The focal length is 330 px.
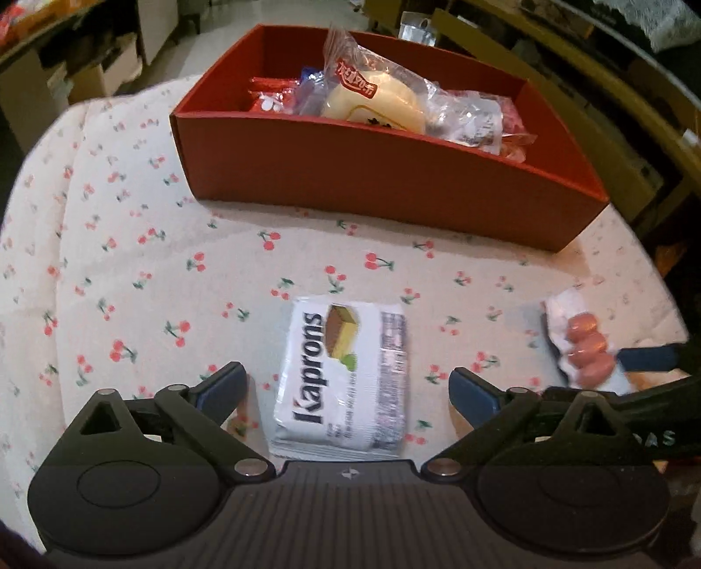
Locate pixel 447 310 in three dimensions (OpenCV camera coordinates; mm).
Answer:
(57, 9, 187)

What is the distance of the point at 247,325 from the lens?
6.46 inches

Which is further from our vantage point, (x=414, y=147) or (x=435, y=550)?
(x=414, y=147)

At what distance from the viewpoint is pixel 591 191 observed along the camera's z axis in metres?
0.167

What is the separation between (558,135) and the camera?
0.705 ft

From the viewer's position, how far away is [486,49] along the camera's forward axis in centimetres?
47.2

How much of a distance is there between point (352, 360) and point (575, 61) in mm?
500

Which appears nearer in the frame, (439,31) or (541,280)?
(541,280)

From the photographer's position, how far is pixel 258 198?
0.198m

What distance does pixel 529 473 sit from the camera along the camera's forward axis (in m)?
0.052

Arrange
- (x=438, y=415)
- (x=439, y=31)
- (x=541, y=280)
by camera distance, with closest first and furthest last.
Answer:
(x=438, y=415) < (x=541, y=280) < (x=439, y=31)

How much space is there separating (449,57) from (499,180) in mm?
181

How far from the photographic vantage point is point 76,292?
15.2 centimetres

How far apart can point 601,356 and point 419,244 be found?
146mm

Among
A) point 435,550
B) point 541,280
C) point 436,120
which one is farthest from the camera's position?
point 541,280

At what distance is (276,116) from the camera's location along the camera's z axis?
0.480 ft

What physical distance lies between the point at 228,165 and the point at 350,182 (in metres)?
0.073

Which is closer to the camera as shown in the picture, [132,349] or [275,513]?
[275,513]

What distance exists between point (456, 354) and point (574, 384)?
3.58 inches

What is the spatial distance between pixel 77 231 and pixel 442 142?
0.809ft

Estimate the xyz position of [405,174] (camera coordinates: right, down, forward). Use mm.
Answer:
(31, -68, 175)

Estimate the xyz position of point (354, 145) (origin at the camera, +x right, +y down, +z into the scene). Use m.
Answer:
(0.003, -0.078, 0.160)

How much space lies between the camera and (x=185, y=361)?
149 mm
